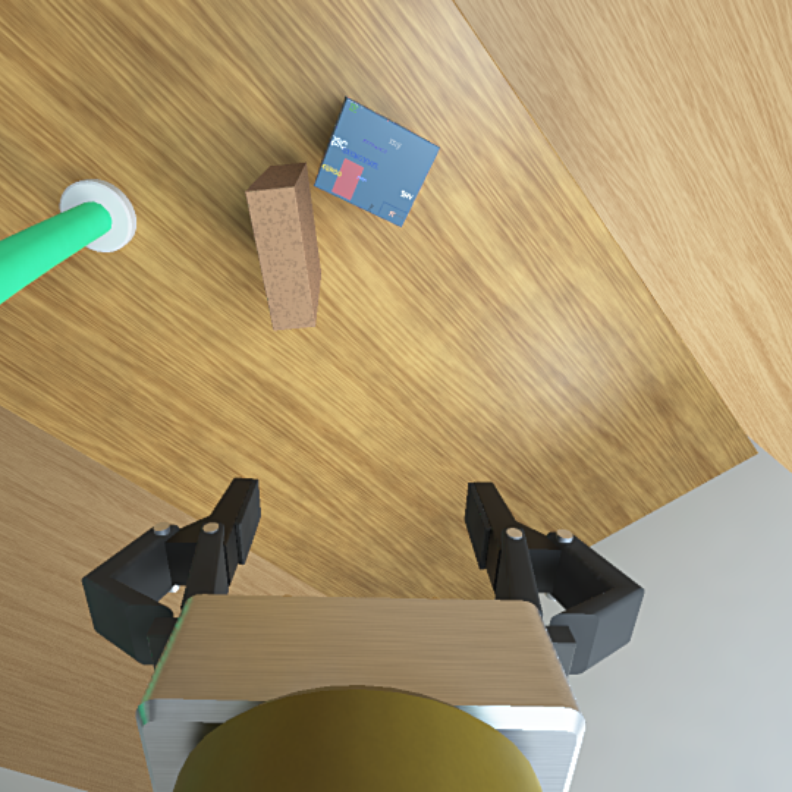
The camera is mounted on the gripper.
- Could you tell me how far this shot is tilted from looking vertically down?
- Around 33°
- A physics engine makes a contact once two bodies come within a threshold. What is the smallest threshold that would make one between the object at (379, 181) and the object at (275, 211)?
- Around 2.1 cm
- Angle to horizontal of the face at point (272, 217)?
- Around 0°
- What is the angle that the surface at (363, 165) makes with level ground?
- Around 0°
